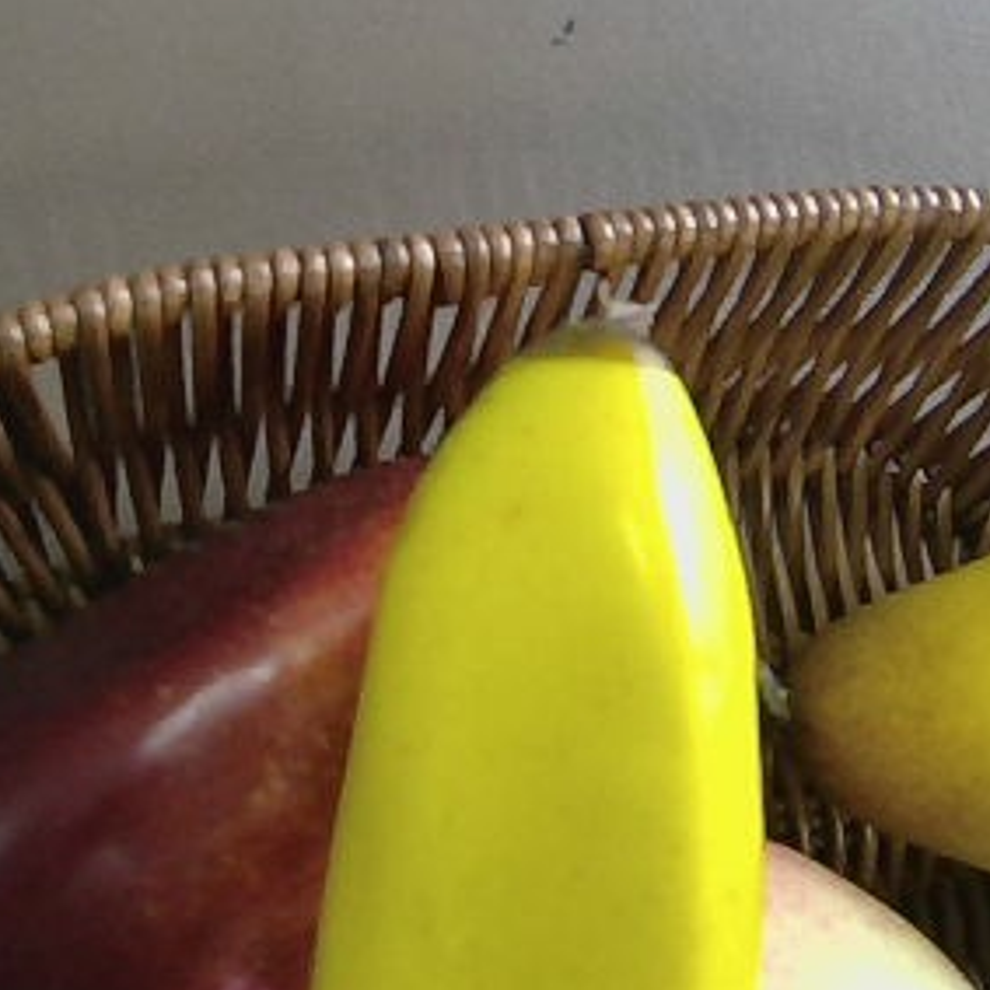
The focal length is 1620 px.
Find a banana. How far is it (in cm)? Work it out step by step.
Pixel: (543, 897)
Edges: (353, 755), (758, 775)
Size in pixels = sqrt((758 - 353)^2 + (775 - 755)^2) = 405 px
Physical size ≈ 3.3 cm
Depth = focal length * physical size / size in pixels = 1620 * 3.3 / 405 = 13.2 cm
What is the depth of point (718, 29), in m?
0.263
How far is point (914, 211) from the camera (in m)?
0.217
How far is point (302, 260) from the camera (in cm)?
19.1
